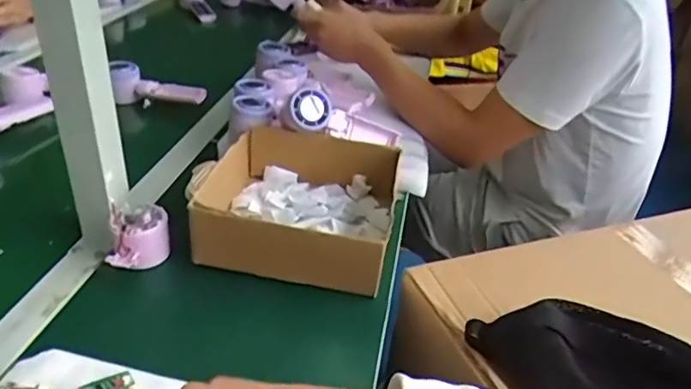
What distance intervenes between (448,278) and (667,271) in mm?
252

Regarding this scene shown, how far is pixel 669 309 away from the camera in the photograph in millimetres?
612

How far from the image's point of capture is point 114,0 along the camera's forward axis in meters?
1.246

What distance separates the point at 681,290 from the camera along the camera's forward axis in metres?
0.616

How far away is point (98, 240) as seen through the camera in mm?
586

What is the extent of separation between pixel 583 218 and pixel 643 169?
4.92 inches

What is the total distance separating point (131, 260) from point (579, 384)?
16.78 inches

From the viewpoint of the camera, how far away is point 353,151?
70.8cm

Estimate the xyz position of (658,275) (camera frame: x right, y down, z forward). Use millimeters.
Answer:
(352, 91, 626)

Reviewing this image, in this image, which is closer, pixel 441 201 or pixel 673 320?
pixel 673 320

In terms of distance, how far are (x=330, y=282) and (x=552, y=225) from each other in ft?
1.706

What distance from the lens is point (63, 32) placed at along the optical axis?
473 mm

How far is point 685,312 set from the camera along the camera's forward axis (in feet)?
1.998

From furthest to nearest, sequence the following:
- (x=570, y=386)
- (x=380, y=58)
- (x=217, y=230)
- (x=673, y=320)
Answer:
(x=380, y=58), (x=673, y=320), (x=217, y=230), (x=570, y=386)

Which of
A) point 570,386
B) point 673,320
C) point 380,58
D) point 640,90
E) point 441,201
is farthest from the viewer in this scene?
point 441,201

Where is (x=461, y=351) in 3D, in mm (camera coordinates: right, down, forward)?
(108, 146, 517)

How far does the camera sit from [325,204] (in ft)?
2.184

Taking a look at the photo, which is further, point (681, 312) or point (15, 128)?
point (15, 128)

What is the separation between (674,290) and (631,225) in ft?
0.363

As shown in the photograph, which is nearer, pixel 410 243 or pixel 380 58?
pixel 380 58

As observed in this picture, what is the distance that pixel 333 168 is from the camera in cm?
74.3

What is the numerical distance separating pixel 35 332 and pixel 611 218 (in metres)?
0.855

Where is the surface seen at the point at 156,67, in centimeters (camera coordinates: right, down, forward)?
(-46.2, -31.1, 136.1)
